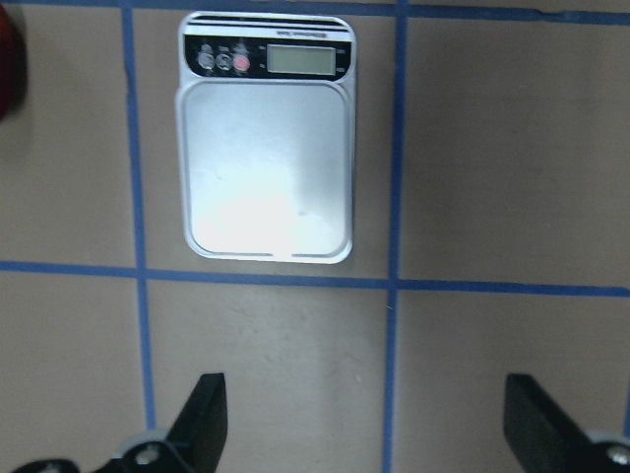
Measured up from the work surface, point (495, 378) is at 0 centimetres.
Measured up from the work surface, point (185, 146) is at 2 centimetres.
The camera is 42 centimetres above the work surface.
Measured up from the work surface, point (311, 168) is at 2 centimetres.
